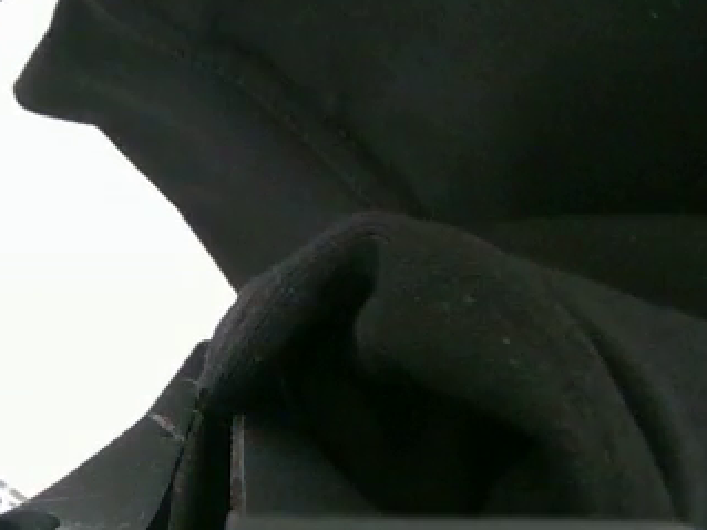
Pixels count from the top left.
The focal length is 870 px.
Estimate the real-world distance between point <56, 198> and point <63, 411>.
Just about 5.4 inches.
quick q: point <289, 220> under 20 inches from the cam?
Yes
Point <56, 198> — depth?
Roughly 11.8 inches.
So how far is point <289, 220> from point <147, 271>?
3.4 inches or so.
Need to know the nearer one: point <484, 63> or point <56, 222>.
Point <484, 63> is in front.
Does point <63, 411> appear closer to the camera than point <577, 116> in this picture?
No
Give me the direct distance from point <56, 222> to point <577, 116>.
About 7.9 inches, straight-line.
what is distance of point <147, 271> to the camera
Point <147, 271> sits about 11.7 inches away.
